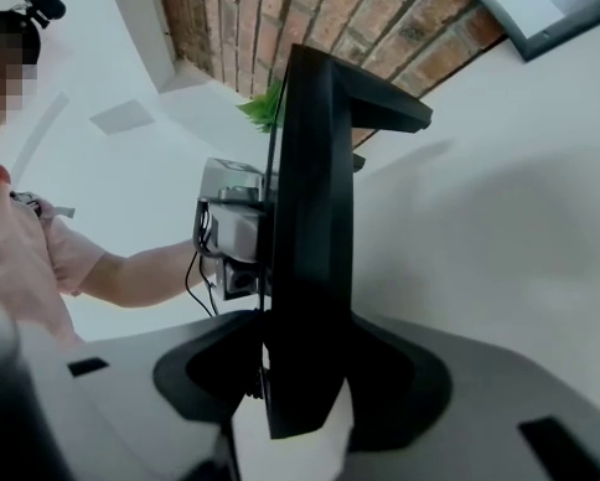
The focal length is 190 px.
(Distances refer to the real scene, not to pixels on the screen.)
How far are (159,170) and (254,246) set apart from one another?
0.695m

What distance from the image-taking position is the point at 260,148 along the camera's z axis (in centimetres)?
53.1

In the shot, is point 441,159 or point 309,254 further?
point 441,159

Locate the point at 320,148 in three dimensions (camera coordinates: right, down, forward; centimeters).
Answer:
(0.9, -3.8, 7.1)

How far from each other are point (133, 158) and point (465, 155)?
0.920 metres

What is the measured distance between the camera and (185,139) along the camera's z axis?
51.9 cm

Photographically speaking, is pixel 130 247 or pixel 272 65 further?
pixel 130 247

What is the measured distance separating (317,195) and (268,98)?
0.439 metres

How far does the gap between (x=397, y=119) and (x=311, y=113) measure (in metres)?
0.073

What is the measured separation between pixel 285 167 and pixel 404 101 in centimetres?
10.2

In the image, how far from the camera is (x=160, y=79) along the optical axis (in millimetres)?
395

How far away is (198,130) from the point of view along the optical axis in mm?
489

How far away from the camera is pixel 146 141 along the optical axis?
0.526 meters

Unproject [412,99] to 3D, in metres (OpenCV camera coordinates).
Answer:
(0.079, -0.095, 0.096)

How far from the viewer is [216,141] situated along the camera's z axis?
0.504 metres

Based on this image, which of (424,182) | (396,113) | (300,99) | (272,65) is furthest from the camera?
(272,65)

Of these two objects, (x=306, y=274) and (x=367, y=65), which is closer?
(x=306, y=274)

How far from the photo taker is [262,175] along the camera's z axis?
0.636 ft

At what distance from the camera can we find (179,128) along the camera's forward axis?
1.586 ft

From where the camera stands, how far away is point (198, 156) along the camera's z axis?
21.59 inches

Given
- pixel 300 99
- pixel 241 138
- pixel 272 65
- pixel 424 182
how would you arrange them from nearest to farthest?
pixel 300 99, pixel 424 182, pixel 272 65, pixel 241 138

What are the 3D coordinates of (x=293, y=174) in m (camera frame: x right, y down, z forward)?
(-0.003, -0.026, 0.069)

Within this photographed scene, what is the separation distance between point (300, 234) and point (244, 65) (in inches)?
22.31
